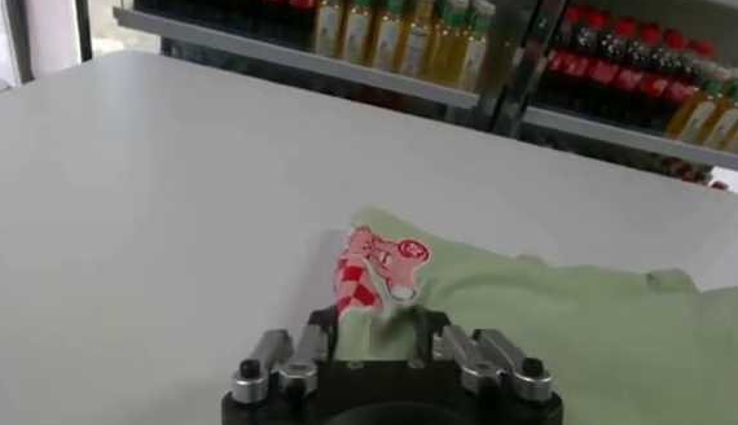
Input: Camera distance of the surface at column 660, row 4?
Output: 127.7 cm
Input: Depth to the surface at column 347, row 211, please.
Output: 33.2 cm
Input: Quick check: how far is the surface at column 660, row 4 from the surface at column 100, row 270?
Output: 159.2 cm
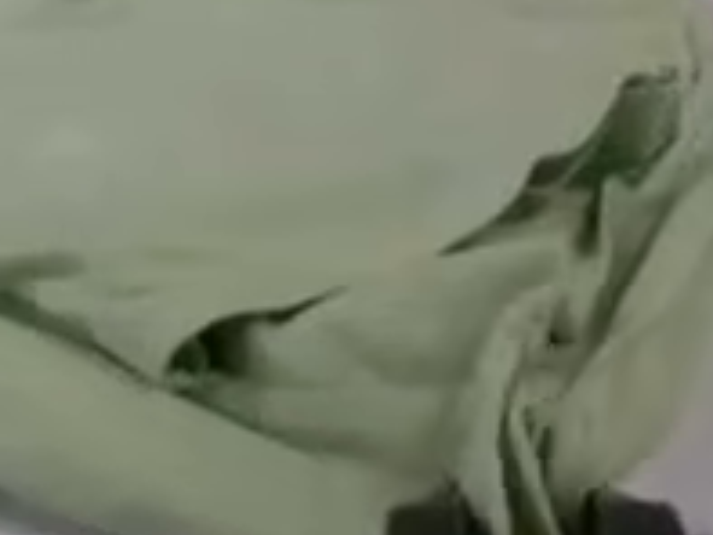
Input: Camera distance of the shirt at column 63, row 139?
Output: 40.3 cm
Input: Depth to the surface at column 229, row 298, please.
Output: 31.1 cm
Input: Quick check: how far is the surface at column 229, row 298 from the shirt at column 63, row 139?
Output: 12.2 cm
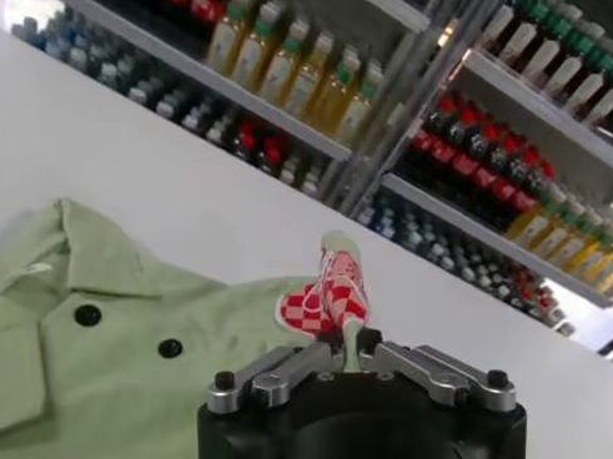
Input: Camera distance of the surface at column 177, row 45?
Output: 100.1 cm
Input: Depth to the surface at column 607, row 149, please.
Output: 103.6 cm
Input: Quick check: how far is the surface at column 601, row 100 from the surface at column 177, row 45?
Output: 107.8 cm
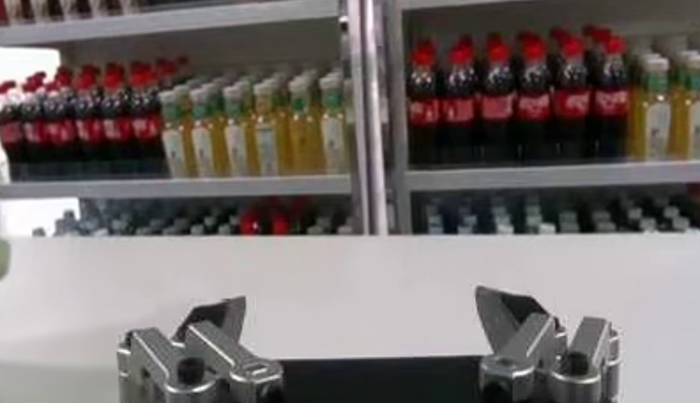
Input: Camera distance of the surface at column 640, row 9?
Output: 129.9 cm
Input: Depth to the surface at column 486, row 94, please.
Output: 112.3 cm
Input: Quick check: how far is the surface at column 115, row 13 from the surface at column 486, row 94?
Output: 82.2 cm
